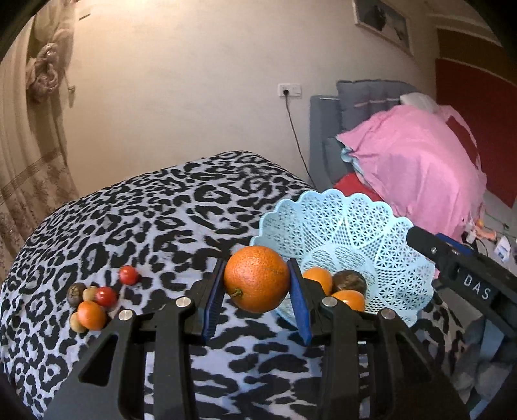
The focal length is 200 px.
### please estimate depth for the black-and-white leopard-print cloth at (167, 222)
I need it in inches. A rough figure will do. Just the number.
12

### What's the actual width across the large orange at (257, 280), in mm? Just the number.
34

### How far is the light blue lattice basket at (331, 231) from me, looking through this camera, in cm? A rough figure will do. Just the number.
27

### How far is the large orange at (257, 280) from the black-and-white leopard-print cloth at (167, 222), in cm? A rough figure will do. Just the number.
26

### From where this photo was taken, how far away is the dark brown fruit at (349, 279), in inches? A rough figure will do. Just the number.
7

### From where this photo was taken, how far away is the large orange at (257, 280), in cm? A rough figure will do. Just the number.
9

